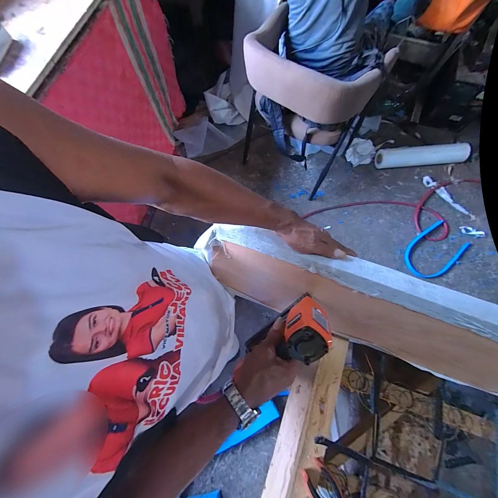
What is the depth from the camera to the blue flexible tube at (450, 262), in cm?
131.1
